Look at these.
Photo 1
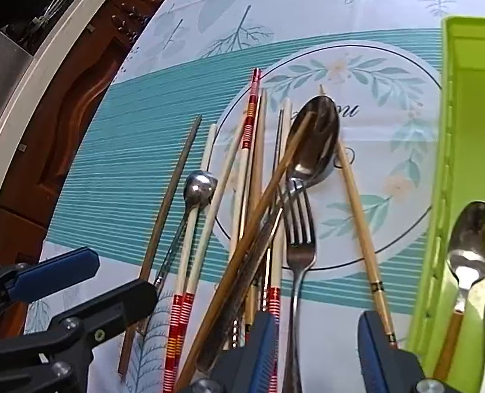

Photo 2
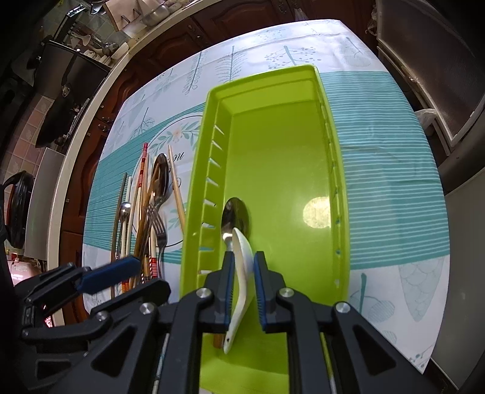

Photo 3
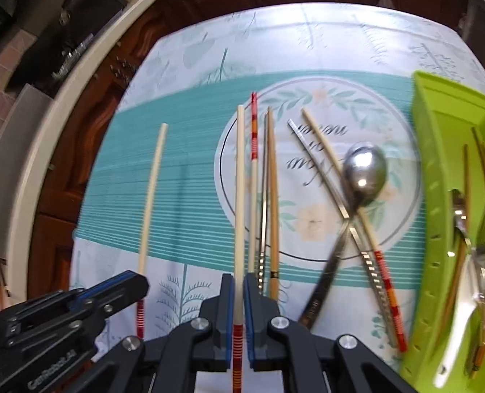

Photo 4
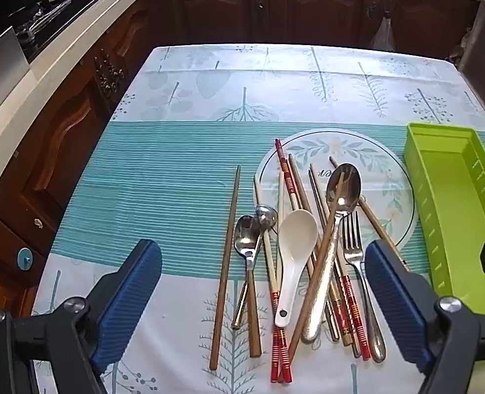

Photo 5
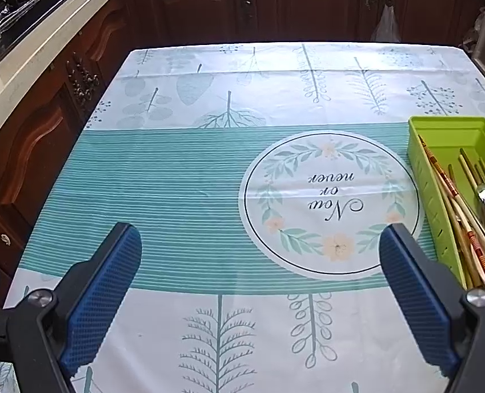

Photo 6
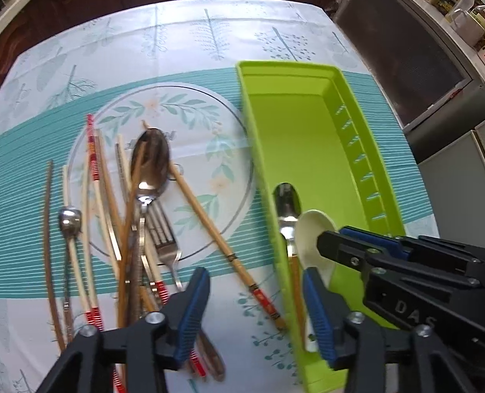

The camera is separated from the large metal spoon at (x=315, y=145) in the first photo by 23 centimeters.
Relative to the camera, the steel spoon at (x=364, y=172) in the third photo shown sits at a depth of 16 centimeters.
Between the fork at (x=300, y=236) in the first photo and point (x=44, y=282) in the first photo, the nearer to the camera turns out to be point (x=44, y=282) in the first photo.
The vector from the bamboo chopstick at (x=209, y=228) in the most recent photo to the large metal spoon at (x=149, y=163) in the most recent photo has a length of 8 centimeters.
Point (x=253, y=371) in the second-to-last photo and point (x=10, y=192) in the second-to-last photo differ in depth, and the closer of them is point (x=253, y=371) in the second-to-last photo.
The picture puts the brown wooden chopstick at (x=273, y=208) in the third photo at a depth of 19 centimeters.
